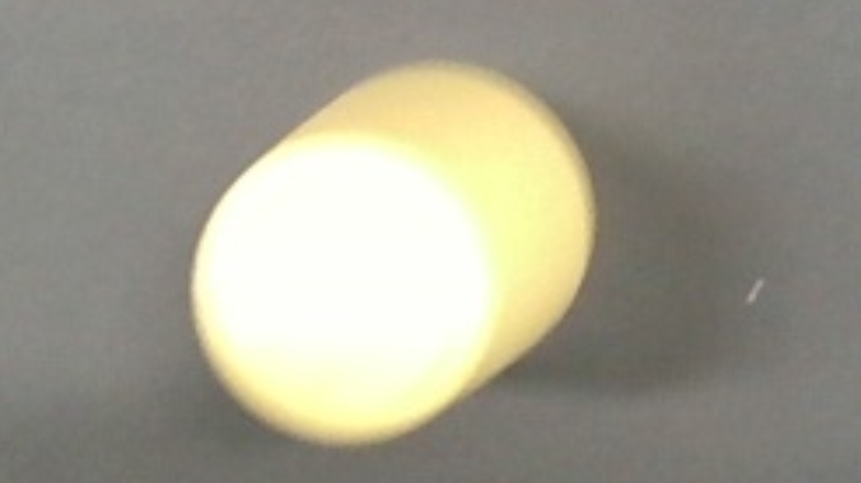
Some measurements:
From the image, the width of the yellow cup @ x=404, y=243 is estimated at 5.9 centimeters.
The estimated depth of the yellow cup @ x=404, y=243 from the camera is 24.6 centimeters.
